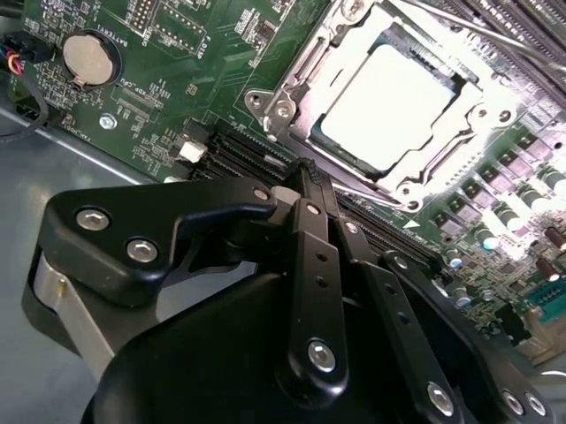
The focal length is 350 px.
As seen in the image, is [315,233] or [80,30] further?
[80,30]

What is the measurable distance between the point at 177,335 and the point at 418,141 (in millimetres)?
134

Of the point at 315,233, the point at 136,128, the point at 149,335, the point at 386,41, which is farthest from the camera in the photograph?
the point at 136,128

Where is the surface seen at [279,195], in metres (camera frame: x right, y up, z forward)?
(-0.001, 0.005, 0.129)

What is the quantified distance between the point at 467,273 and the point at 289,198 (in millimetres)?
137

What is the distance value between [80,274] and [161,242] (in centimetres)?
1.6

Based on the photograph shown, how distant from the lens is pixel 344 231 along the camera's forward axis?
0.390 feet

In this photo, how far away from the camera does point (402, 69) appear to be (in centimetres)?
13.8

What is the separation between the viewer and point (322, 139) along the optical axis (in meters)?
0.160

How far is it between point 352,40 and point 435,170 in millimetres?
72

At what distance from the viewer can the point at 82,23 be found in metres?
0.142

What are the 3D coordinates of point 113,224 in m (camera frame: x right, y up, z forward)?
(-0.036, -0.003, 0.074)

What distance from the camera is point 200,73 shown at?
0.151 metres

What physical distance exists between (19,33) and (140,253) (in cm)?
13.1

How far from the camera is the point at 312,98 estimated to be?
147 mm

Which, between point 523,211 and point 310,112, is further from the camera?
point 523,211

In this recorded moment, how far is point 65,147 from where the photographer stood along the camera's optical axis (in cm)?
16.5

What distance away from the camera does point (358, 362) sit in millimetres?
75

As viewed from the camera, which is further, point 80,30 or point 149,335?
point 80,30

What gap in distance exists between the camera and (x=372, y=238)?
19.1cm

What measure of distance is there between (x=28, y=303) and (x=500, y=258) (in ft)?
0.713

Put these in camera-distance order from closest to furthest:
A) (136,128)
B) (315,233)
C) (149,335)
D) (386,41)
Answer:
(149,335) < (315,233) < (386,41) < (136,128)

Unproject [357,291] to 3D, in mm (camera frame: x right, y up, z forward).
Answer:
(21, -22, 96)
